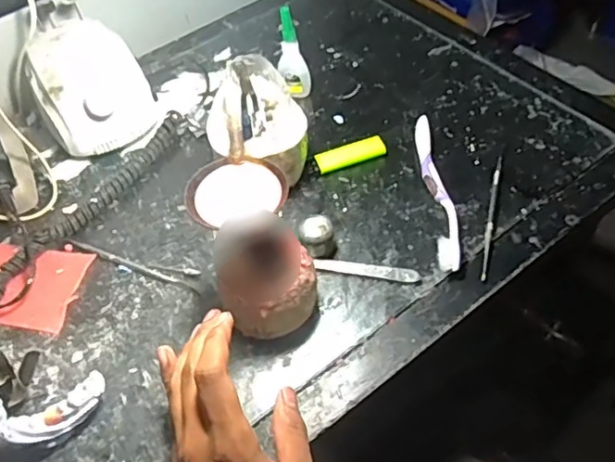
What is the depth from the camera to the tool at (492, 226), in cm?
51.2
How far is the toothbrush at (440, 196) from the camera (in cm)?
52.6
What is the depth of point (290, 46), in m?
0.586
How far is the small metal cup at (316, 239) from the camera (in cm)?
49.2
